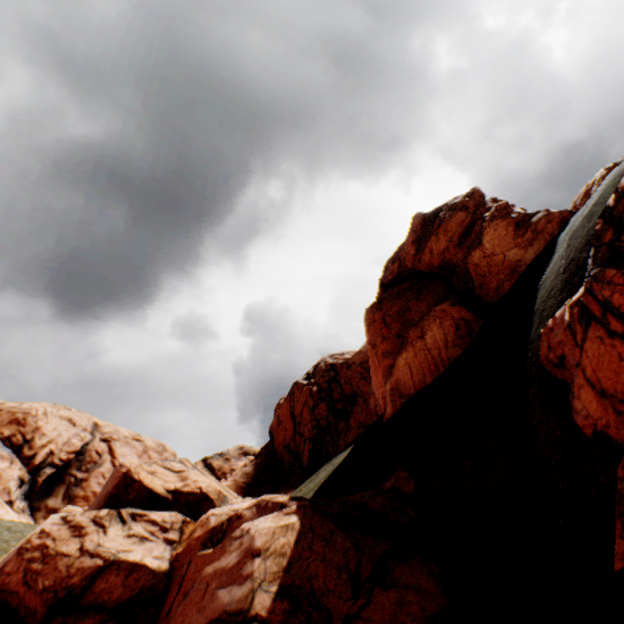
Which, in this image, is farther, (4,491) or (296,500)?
(4,491)

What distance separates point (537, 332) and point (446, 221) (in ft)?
38.1

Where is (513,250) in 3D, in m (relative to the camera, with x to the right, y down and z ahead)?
(8.13, -2.56, 17.51)

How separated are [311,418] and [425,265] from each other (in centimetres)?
2113

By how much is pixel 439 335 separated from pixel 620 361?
13.5 metres

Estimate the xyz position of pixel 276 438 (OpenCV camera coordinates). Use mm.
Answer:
(-3709, 12667, 43966)

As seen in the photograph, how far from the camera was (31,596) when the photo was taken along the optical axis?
44.0ft

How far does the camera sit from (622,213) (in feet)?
22.6

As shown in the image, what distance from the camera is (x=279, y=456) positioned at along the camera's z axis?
1666 inches

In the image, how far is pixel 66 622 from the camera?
42.5 ft

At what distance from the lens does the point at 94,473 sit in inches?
2270

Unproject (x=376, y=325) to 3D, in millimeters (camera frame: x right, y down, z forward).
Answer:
(3412, 667, 23342)

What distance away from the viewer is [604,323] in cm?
692

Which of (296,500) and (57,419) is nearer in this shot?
(296,500)

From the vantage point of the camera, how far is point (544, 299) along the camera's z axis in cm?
1178

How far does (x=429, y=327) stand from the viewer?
809 inches

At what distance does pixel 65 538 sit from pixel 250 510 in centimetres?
655

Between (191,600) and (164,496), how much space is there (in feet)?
25.5

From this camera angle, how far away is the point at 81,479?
5621 cm

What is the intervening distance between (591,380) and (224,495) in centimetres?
1765

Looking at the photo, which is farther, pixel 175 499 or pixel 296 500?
pixel 175 499

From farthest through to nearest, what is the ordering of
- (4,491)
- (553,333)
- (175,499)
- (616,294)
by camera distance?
(4,491), (175,499), (553,333), (616,294)

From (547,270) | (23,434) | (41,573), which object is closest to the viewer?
(547,270)
